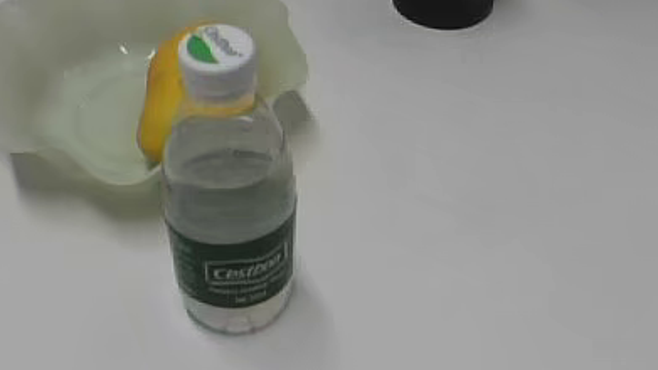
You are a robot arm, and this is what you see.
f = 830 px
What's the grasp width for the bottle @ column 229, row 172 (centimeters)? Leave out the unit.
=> 5.8
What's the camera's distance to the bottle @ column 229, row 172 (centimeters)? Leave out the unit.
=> 35.3
